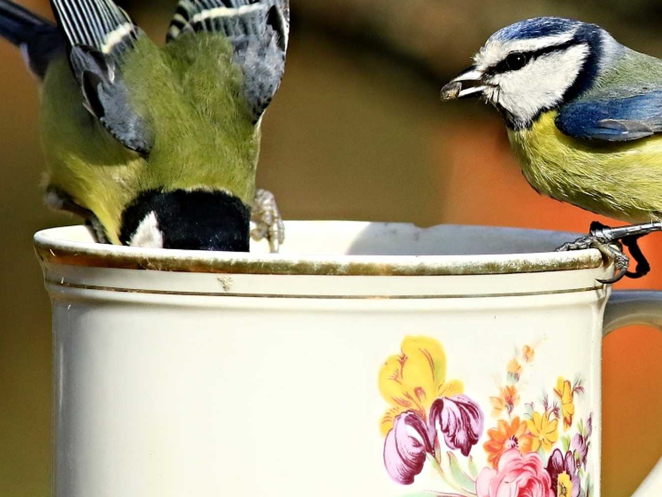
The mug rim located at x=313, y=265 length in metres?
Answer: 0.092
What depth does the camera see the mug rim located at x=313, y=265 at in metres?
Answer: 0.286
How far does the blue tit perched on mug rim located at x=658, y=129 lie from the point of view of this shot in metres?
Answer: 0.412
